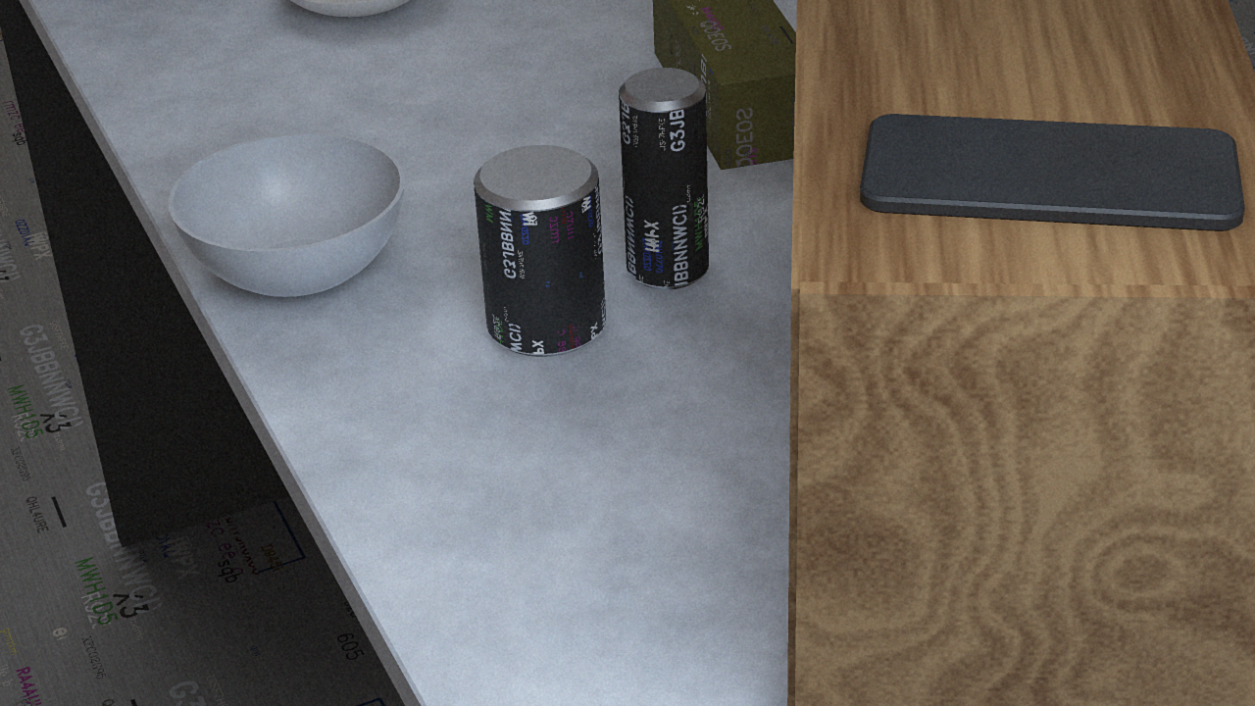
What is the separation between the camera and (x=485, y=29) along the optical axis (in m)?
1.633

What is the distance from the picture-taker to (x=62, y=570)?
7.187ft

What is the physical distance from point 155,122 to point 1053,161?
2.723ft

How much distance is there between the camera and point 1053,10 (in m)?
1.037

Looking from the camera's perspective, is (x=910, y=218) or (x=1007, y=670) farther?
(x=1007, y=670)

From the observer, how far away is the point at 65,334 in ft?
8.402

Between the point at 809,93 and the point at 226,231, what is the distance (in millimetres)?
522

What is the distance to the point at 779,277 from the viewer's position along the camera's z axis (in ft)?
4.336

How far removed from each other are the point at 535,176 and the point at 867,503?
1.311ft

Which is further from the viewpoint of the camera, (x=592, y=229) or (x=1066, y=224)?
(x=592, y=229)

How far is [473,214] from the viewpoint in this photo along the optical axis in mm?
1400

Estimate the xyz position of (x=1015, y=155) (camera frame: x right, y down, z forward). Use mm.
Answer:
(169, -86, 902)

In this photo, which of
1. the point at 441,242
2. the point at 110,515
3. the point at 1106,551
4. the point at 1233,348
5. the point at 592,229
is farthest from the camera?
the point at 110,515

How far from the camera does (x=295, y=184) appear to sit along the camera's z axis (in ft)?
4.546

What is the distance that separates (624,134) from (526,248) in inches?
4.20

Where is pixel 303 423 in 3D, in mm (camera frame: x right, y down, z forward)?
(-190, 41, 1211)

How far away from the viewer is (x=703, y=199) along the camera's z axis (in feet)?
4.226
